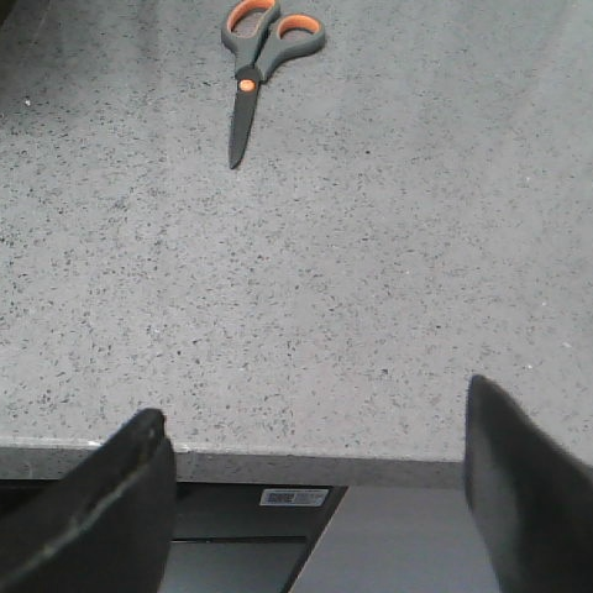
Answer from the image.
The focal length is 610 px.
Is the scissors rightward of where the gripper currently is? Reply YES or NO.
NO

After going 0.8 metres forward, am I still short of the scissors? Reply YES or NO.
NO

